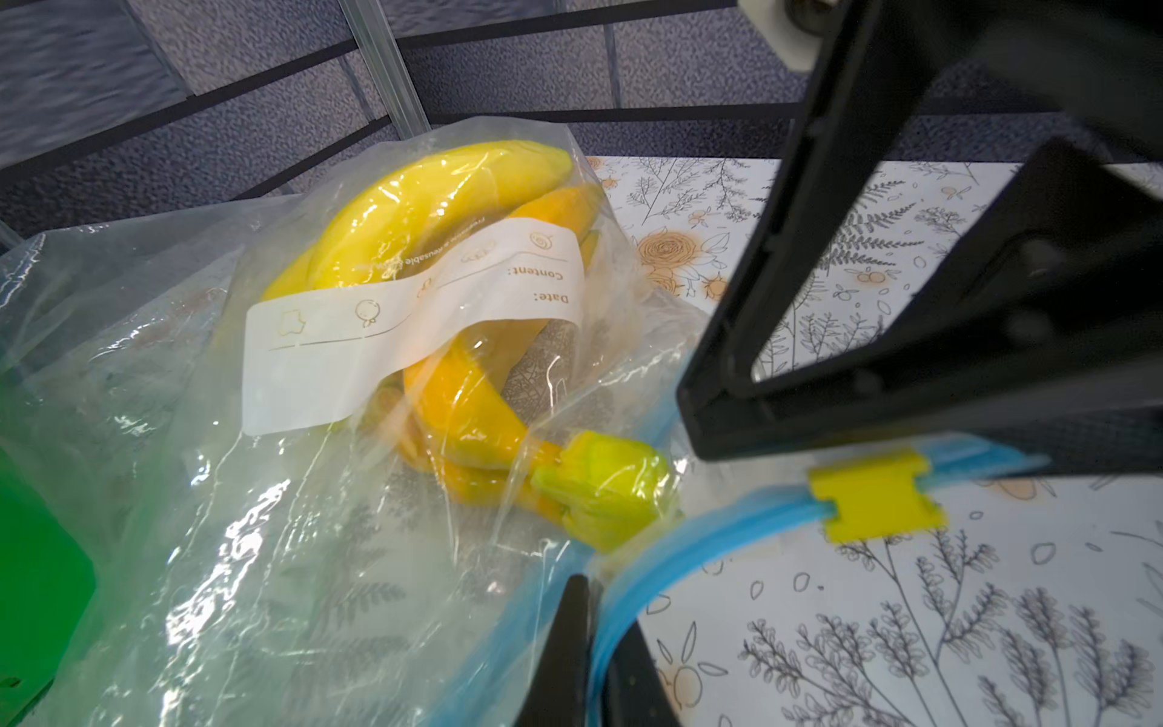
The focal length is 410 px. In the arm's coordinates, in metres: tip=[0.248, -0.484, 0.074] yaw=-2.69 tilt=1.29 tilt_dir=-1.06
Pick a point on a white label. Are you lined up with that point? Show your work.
White label: pixel (333, 339)
Going straight down, the gripper lands at: (588, 591)
Error right in the image ~ -0.087 m
Error up in the image ~ 0.075 m
Image right, in the arm's axes = (cos(yaw), sin(yaw)) = (cos(-2.69), sin(-2.69)) = (-0.900, -0.436)
Image up, in the arm's axes = (-sin(yaw), cos(yaw)) = (0.436, -0.900)
Move = error right * image right + error up * image up = -0.087 * (-0.900, -0.436) + 0.075 * (0.436, -0.900) = (0.111, -0.030) m
Goal = tip + move = (0.248, -0.484) + (0.111, -0.030) = (0.359, -0.514) m
Length of the move = sqrt(0.111**2 + (-0.030)**2) = 0.115 m
Lined up (within 0.02 m)? 0.115 >= 0.02, so no
